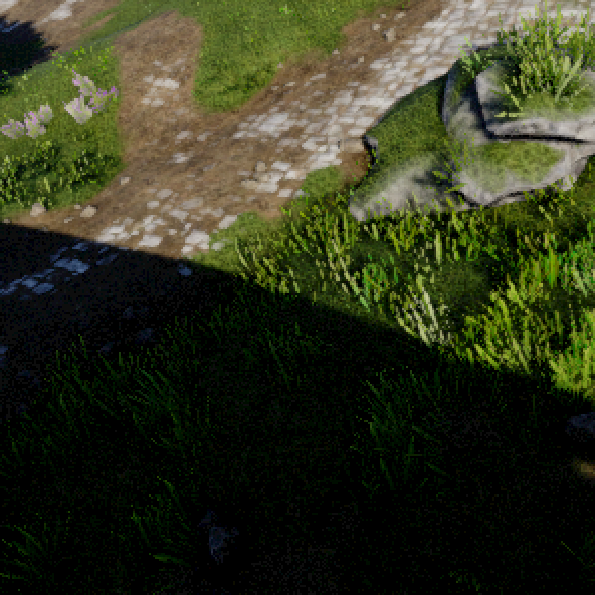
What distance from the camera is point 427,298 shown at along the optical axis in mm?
6782

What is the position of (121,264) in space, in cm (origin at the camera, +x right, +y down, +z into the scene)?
(-286, -59, 1036)

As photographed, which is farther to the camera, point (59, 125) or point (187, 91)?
point (59, 125)

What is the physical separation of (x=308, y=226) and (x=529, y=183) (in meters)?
3.24

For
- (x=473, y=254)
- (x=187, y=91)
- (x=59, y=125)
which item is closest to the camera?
(x=473, y=254)

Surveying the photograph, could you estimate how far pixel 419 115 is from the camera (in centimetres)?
1022

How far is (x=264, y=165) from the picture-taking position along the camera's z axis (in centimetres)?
1137

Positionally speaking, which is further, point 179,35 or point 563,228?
point 179,35

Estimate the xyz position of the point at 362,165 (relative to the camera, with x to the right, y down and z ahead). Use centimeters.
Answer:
(109, -227, 1072)

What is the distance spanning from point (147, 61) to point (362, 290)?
35.9 ft

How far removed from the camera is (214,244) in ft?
33.8

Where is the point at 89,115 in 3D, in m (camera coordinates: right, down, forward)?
(-5.13, -4.49, 15.02)

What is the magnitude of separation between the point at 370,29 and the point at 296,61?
6.11 ft

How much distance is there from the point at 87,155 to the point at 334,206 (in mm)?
6842

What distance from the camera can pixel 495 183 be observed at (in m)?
8.62

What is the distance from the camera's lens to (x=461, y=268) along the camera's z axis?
7.86 meters

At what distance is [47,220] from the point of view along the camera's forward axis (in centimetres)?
1218

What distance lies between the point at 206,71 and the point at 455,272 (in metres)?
9.31

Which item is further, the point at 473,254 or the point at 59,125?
the point at 59,125

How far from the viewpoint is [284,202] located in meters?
10.7

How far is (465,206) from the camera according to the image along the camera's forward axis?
9.17 metres

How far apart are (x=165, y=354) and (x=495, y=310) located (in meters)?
3.82

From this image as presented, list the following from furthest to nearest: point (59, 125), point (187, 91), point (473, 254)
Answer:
point (59, 125), point (187, 91), point (473, 254)
